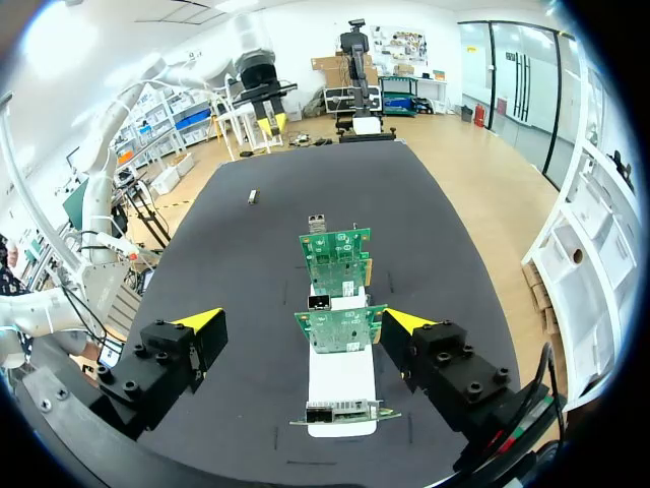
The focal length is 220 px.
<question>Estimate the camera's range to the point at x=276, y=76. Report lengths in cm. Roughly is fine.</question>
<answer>Around 33 centimetres.</answer>
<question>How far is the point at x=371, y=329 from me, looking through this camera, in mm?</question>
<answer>Close to 176 millimetres.</answer>
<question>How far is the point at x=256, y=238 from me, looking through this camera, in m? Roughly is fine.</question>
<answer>Around 0.42 metres.</answer>
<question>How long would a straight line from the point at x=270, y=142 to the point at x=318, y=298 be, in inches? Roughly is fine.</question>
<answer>That's roughly 118 inches.</answer>
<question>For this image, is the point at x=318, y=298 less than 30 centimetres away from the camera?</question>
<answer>yes</answer>
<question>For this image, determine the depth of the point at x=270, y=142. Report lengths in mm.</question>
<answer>2760 millimetres, roughly.</answer>
